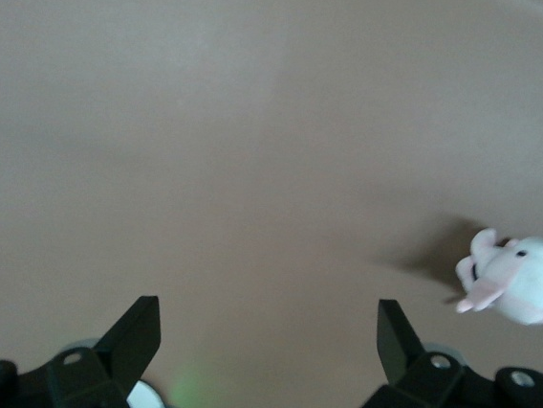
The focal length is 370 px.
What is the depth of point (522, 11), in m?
0.556
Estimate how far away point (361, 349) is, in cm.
65.5
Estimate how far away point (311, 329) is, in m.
0.655
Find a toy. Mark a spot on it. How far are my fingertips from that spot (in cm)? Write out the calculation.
Where the fingertips would meet: at (268, 322), depth ≈ 16.4 cm
Toy: at (522, 278), depth ≈ 48.7 cm
Ahead = object depth - fingertip depth = 48.7 - 16.4 = 32.3 cm
Right of the fingertips ≈ 31.5 cm
Down from the fingertips ≈ 6.5 cm
Straight-line distance = √(ahead² + right² + down²) = √(32.3² + 31.5² + 6.5²) = 45.6 cm
